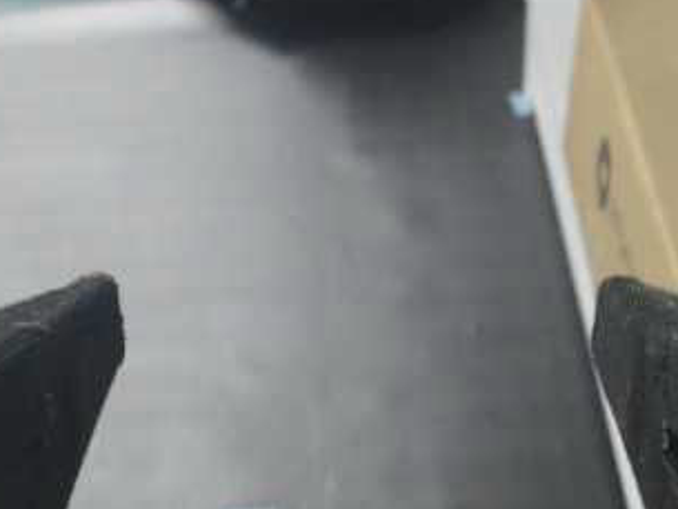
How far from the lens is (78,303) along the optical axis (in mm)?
141

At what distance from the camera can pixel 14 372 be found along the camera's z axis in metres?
0.123

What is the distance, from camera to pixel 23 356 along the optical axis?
0.409 ft

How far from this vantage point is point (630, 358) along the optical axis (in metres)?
0.141
